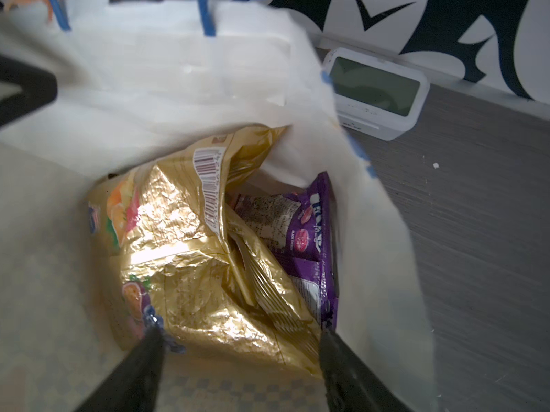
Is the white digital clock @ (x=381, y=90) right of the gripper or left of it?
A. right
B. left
A
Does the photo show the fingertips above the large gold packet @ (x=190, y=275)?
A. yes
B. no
B
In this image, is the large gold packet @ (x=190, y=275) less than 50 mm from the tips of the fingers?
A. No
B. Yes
A
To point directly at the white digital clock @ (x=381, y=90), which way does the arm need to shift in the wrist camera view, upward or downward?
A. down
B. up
B
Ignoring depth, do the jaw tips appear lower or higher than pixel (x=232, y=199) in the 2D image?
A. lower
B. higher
A
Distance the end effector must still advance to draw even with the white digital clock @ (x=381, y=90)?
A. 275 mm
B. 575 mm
A
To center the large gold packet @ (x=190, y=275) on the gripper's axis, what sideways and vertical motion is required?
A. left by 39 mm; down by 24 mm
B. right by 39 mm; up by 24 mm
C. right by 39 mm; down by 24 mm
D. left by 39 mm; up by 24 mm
A
